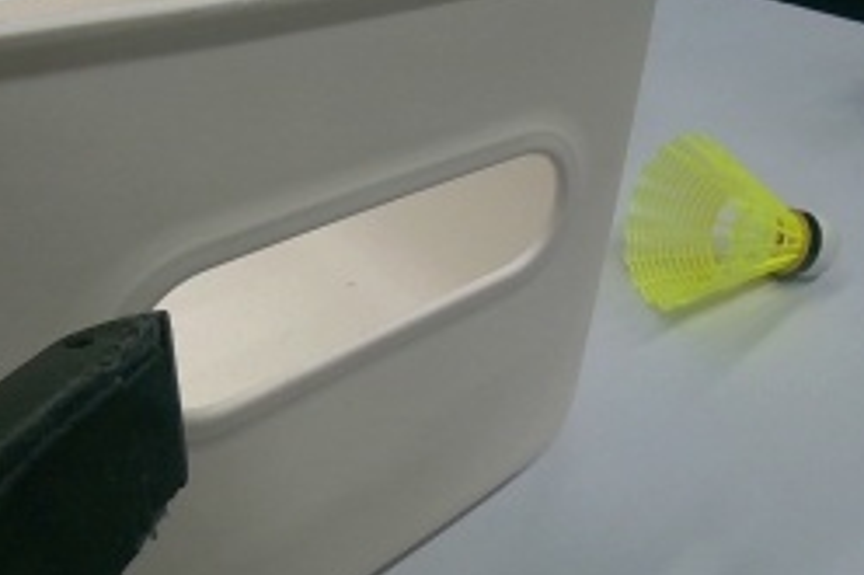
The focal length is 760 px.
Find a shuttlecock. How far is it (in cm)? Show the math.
Position in the image: (715, 221)
Edges: (655, 309), (758, 178)
Size in pixels = sqrt((758 - 655)^2 + (309 - 178)^2) = 167 px
True size: about 6.6 cm
Distance = focal length * true size / size in pixels = 760 * 6.6 / 167 = 30.0 cm
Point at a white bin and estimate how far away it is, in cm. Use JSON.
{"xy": [179, 221], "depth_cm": 10.4}
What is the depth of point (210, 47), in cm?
9.6
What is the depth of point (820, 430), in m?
0.244
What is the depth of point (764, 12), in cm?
61.7
